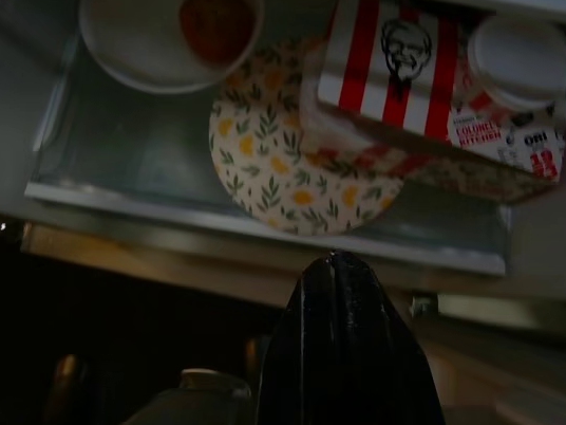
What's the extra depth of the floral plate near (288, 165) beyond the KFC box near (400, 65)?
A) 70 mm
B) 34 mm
A)
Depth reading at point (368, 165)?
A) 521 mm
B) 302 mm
B)
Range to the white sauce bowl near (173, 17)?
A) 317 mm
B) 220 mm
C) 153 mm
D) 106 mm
A)
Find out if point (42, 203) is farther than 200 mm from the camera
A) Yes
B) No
A)
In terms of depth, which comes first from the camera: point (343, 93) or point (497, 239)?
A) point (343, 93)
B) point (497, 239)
A)
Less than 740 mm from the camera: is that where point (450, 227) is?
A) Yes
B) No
A)
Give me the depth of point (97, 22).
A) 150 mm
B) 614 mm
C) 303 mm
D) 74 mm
C)
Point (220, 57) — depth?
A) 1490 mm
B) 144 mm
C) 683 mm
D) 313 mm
D)
